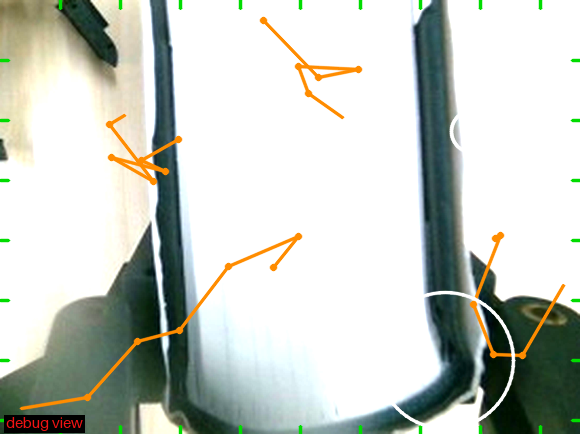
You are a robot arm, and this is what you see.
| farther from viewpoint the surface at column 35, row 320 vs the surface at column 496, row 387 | The surface at column 35, row 320. |
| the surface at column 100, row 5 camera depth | 26.6cm. |
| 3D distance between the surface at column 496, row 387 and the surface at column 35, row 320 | 24.9cm. |
